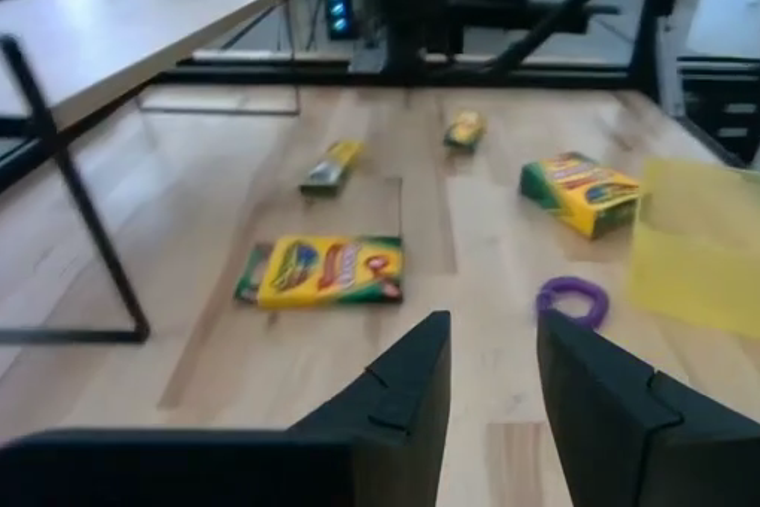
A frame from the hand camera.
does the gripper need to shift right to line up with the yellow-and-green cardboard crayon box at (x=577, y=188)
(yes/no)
Yes
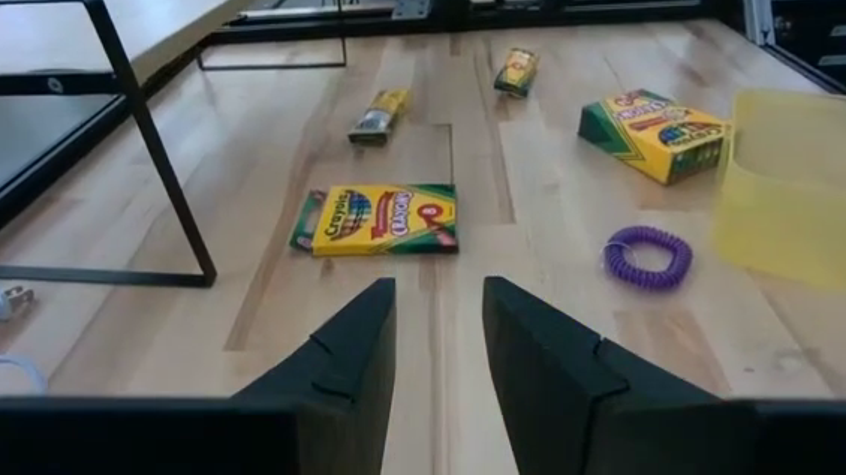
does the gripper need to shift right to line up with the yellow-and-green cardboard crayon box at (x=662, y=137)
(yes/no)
Yes
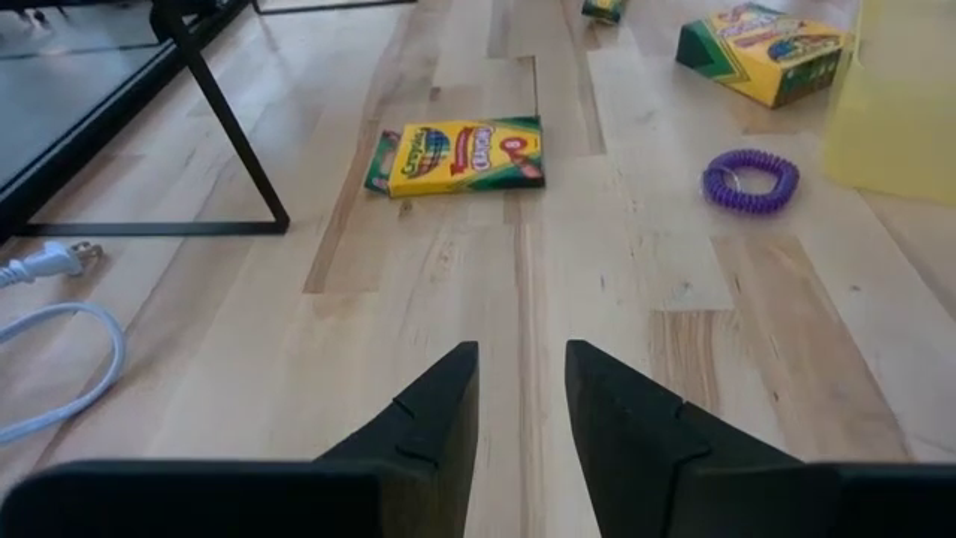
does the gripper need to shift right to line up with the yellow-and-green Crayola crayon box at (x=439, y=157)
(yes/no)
No
